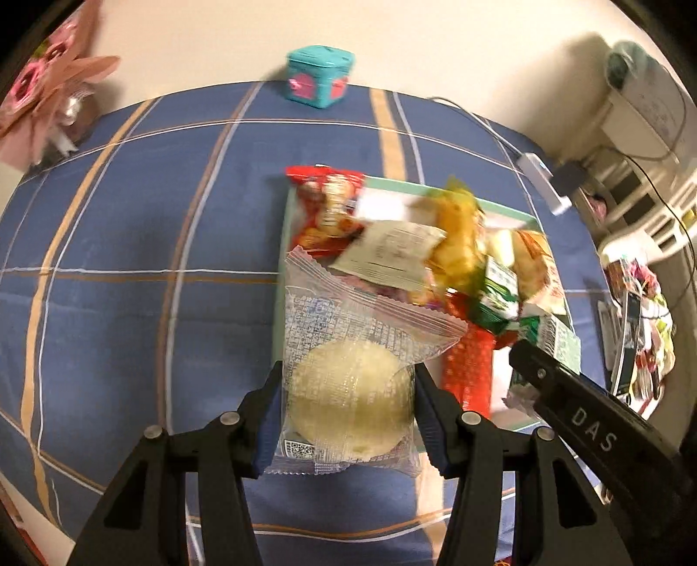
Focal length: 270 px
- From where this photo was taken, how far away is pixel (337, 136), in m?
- 0.290 metres, roughly.
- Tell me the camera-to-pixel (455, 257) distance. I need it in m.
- It's roughly 0.201 metres from the lens.
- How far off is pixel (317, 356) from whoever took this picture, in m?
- Roughly 0.101 metres.
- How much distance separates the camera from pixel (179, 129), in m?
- About 0.264 metres from the camera.
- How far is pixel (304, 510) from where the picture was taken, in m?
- I'd estimate 0.152 metres.
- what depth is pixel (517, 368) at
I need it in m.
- Depth: 0.137 metres.
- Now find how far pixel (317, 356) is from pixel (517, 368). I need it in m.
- About 0.123 metres, straight-line.
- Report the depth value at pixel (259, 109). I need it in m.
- Roughly 0.295 metres.
